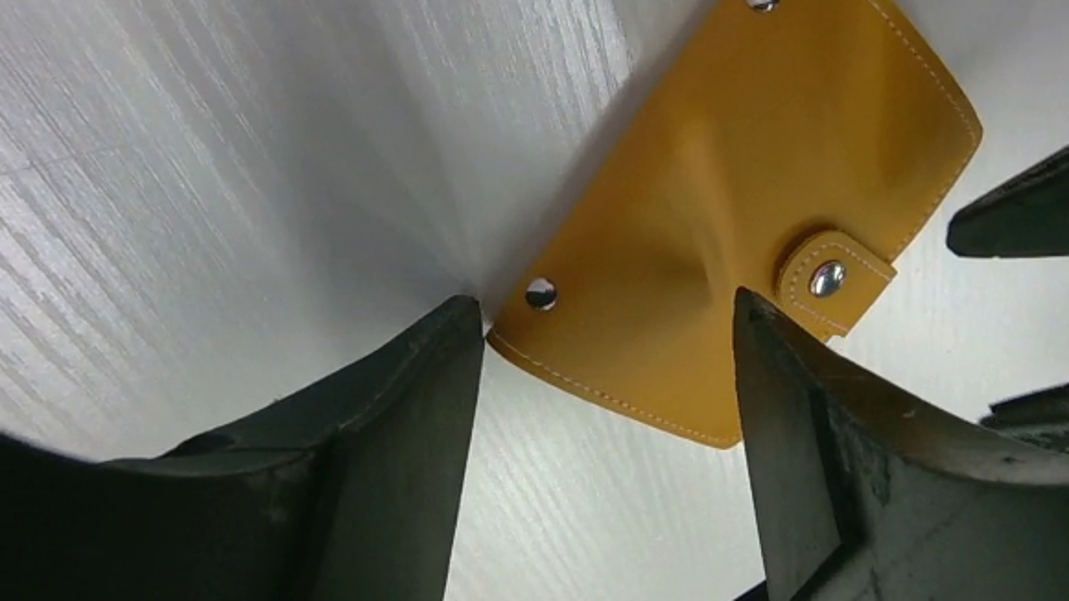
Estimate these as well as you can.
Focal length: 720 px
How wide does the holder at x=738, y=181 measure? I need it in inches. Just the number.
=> 4.1
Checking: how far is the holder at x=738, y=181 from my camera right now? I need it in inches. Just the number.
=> 5.9
